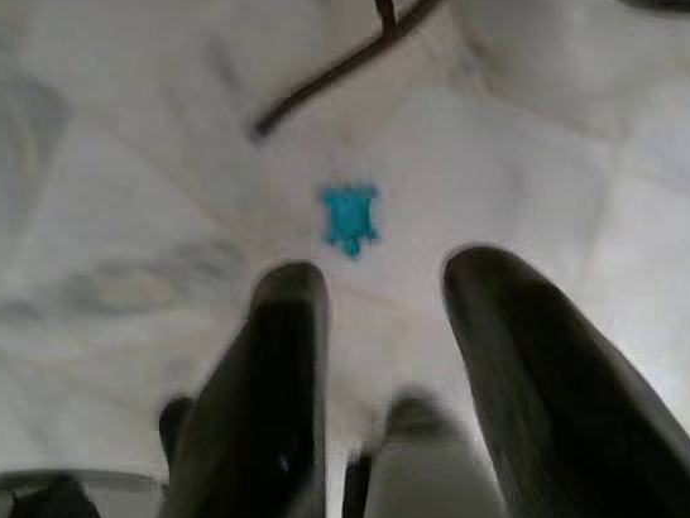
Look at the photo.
Between the spot at pixel (x=151, y=27) and the small blue toy at (x=349, y=216), which is at greater depth? Answer: the spot at pixel (x=151, y=27)
Next, the distance between the small blue toy at (x=349, y=216) and the spot at pixel (x=81, y=430). Answer: 447 mm
Find the depth of the spot at pixel (x=677, y=319). Answer: 603 mm
How far off is the spot at pixel (x=220, y=113) from the spot at pixel (x=484, y=174)? Answer: 356 mm
What is the distance between the camera and the spot at pixel (x=669, y=269)? Answer: 607 mm
Tell me the distance between the spot at pixel (x=554, y=201) and the spot at pixel (x=151, y=27). Answer: 660 mm
